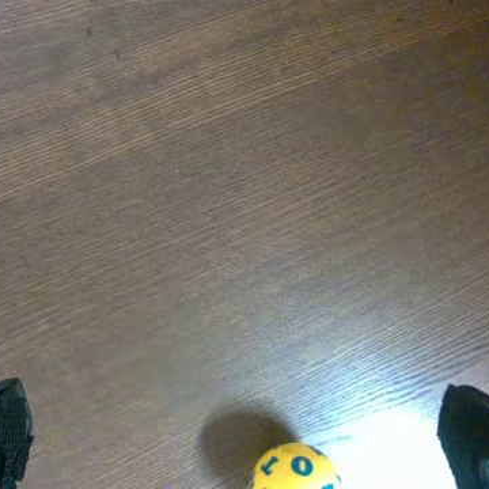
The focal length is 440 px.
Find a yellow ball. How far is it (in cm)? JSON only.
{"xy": [294, 467], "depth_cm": 28.4}
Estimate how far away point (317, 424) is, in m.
0.345
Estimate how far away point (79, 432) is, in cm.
30.5
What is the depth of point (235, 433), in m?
0.330
